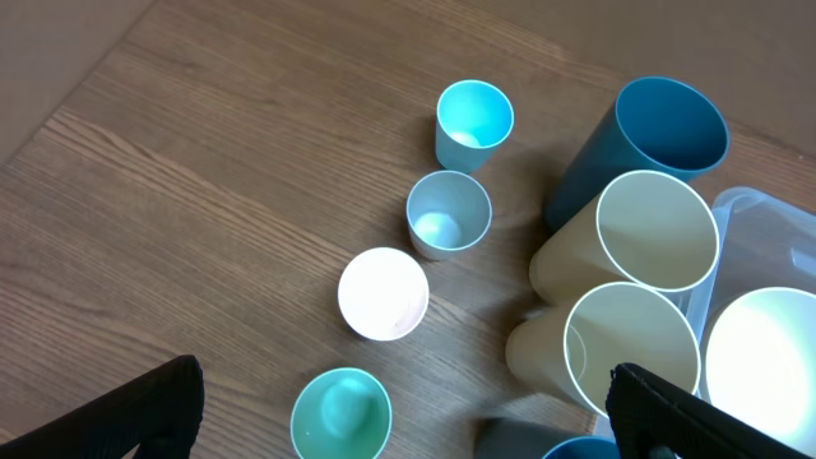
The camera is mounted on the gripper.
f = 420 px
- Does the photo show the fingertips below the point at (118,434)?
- no
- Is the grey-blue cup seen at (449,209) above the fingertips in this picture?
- yes
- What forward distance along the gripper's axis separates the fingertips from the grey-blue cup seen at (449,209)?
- 13.1 in
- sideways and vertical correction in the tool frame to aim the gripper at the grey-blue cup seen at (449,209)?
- right: 1.6 in, down: 4.0 in
